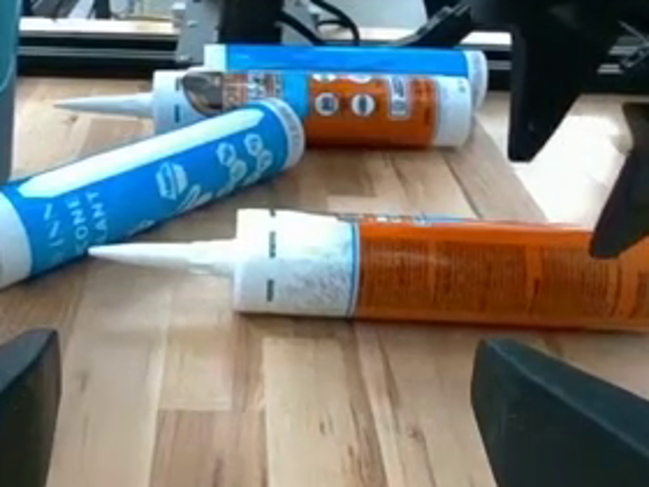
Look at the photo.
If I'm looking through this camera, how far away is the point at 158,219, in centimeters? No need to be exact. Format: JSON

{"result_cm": 41}

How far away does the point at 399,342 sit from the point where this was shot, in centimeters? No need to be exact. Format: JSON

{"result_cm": 36}

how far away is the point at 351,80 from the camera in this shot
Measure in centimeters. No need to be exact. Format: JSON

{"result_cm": 53}

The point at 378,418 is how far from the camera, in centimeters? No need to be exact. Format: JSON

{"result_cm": 31}

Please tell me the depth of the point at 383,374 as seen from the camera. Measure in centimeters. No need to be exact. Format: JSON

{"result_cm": 34}

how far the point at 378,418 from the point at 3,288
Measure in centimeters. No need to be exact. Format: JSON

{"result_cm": 19}

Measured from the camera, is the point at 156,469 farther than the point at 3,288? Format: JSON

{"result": false}

